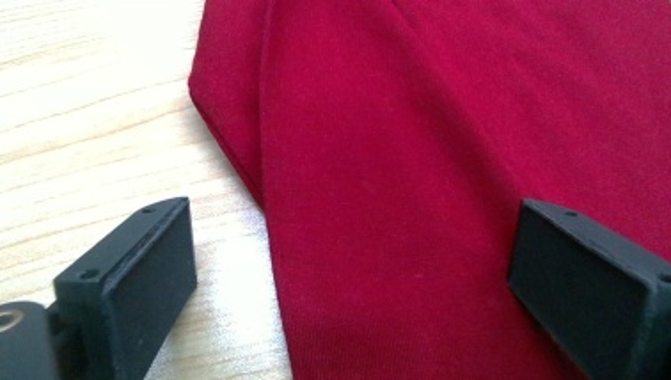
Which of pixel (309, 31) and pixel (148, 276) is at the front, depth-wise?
Pixel (148, 276)
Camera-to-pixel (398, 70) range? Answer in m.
0.125 m
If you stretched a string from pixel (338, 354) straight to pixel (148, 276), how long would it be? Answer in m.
0.042 m
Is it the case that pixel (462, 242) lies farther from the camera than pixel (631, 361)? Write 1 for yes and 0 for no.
1
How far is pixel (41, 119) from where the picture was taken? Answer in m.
0.124 m
